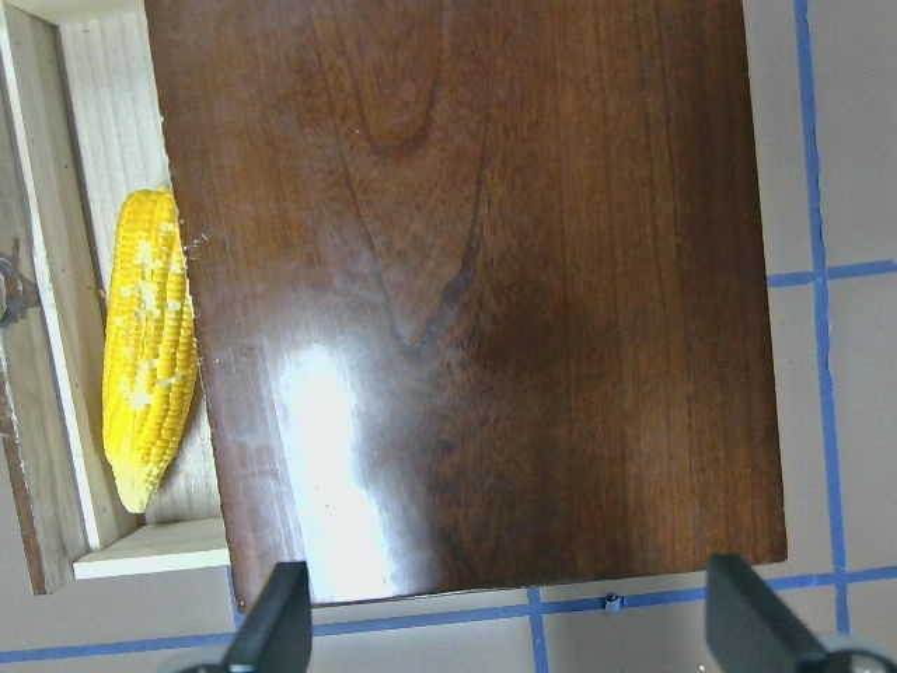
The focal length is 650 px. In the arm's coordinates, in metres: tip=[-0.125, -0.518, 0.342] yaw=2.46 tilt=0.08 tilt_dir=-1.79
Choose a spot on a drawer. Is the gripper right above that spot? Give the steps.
Drawer: at (86, 146)
Where the gripper would land: (492, 451)
Error right in the picture ≈ -0.236 m
Error up in the picture ≈ 0.167 m
Picture right, in the arm's axes = (cos(yaw), sin(yaw)) = (cos(2.46), sin(2.46)) = (-0.777, 0.630)
Picture up, in the arm's axes = (-sin(yaw), cos(yaw)) = (-0.630, -0.777)
Move = error right × picture right + error up × picture up = -0.236 × (-0.777, 0.630) + 0.167 × (-0.630, -0.777) = (0.078, -0.278) m
New position = tip + move = (-0.125, -0.518) + (0.078, -0.278) = (-0.047, -0.796) m
Distance to move = √(0.078² + (-0.278)²) = 0.289 m
Lined up (within 0.02 m)? 0.289 ≥ 0.02, so no
